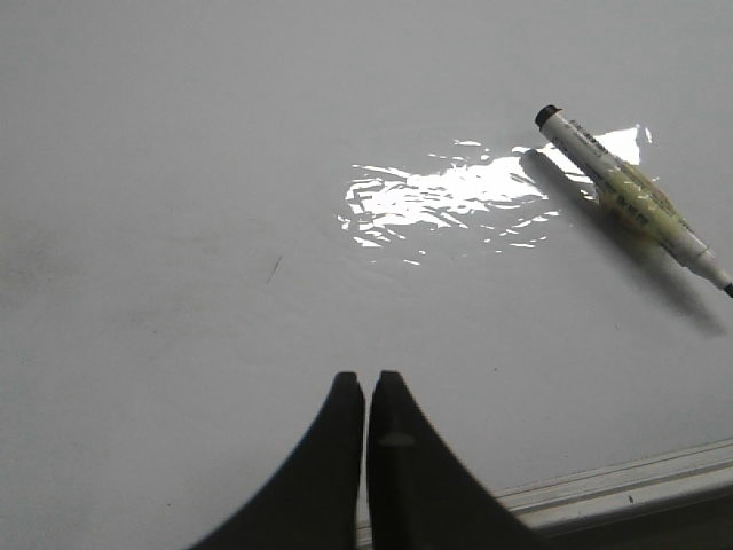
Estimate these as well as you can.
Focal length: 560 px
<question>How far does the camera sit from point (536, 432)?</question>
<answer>24.4cm.</answer>
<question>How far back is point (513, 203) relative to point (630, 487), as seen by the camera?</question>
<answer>6.3cm.</answer>
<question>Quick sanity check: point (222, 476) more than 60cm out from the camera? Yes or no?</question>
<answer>No.</answer>
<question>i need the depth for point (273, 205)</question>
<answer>30.0cm.</answer>
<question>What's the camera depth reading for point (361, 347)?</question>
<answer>26.6cm.</answer>
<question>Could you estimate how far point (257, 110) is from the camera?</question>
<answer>32.6cm.</answer>
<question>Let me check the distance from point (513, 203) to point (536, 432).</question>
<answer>11.6cm.</answer>
